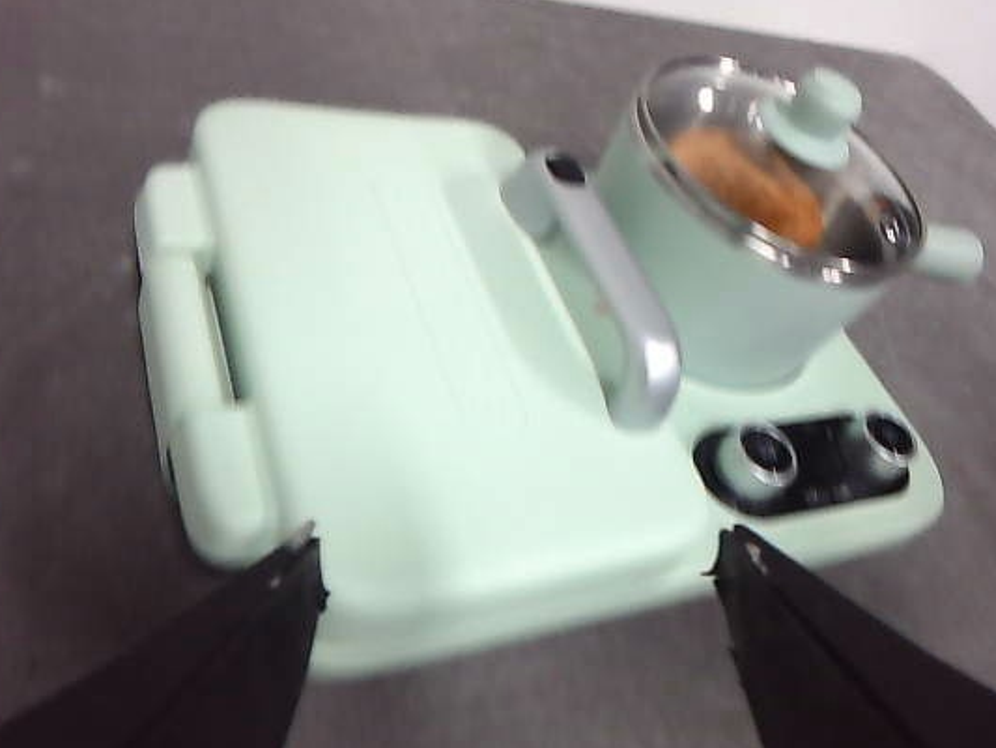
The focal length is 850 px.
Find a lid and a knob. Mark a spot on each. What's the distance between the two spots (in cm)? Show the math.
Lid: at (765, 154), depth ≈ 40.9 cm
Knob: at (757, 455), depth ≈ 38.2 cm
Difference in the image plane ≈ 14.2 cm
Depth difference = 40.9 − 38.2 = 2.7 cm
Total distance = √(difference in the image plane² + depth difference²) = √(14.2² + 2.7²) = 14.5 cm
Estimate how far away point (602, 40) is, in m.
0.77
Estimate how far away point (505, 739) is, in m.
0.34
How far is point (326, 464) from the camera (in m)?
0.28
